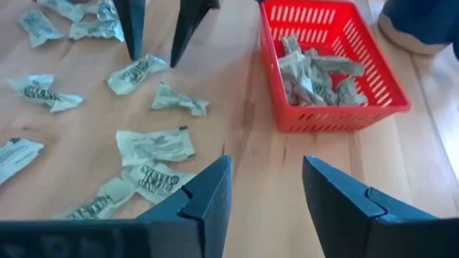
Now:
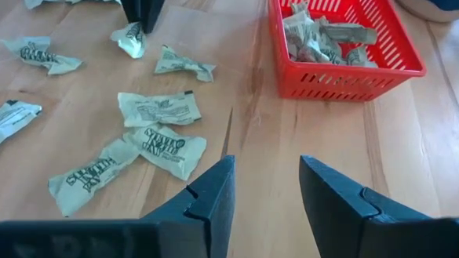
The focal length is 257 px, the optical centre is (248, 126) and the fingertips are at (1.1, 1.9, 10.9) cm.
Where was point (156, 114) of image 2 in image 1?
[152, 152]
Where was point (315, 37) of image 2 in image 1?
[307, 72]
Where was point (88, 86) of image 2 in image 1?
[87, 123]
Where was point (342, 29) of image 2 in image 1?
[331, 62]
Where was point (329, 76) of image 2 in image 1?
[323, 115]
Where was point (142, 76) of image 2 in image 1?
[139, 113]
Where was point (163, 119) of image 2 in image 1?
[158, 156]
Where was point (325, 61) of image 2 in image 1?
[319, 102]
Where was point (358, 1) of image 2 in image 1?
[343, 34]
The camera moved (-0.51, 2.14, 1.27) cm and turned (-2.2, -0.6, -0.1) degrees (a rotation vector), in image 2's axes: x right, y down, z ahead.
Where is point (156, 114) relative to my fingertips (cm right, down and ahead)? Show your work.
Match in image 1: (152, 152)
Lens distortion: small
Corrected for the turn = (152, 152) rotated by (2.2, 0.6, 0.1) degrees = (155, 142)
Disparity in y = 142 − 114 = 28 px
Pixels from centre = 142 − 126 = 16 px
Depth = (focal length × move down − pixels from centre × move ahead) ÷ disparity = (257 × 2.14 − 16 × 1.27) ÷ 28 = (549.98 − 20.32) ÷ 28 = 529.66 ÷ 28 = 18.9 cm
Right of the camera = (x − centre x) × depth ÷ focal length = (156 − 248) × 18.9 ÷ 257 = -6.8 cm
Down from the camera = (y − centre y) × depth ÷ focal length = (114 − 126) × 18.9 ÷ 257 = -0.9 cm
Offset = (right, down, depth) − fingertips = (-6.8, -0.9, 18.9) − (1.1, 1.9, 10.9) = (-7.9, -2.8, 8.0) cm
Between the fingers? no
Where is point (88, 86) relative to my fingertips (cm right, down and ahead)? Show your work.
Match in image 1: (87, 123)
Lens distortion: small
Corrected for the turn = (87, 123) rotated by (2.2, 0.6, 0.1) degrees = (91, 113)
Disparity in y = 113 − 86 = 27 px
Pixels from centre = 113 − 126 = -13 px
Depth = (focal length × move down − pixels from centre × move ahead) ÷ disparity = (257 × 2.14 − (-13) × 1.27) ÷ 27 = (549.98 − (-16.51)) ÷ 27 = 566.49 ÷ 27 = 21.0 cm
Right of the camera = (x − centre x) × depth ÷ focal length = (88 − 248) × 21.0 ÷ 257 = -13.1 cm
Down from the camera = (y − centre y) × depth ÷ focal length = (86 − 126) × 21.0 ÷ 257 = -3.3 cm
Offset = (right, down, depth) − fingertips = (-13.1, -3.3, 21.0) − (1.1, 1.9, 10.9) = (-14.2, -5.2, 10.1) cm
Between the fingers? no
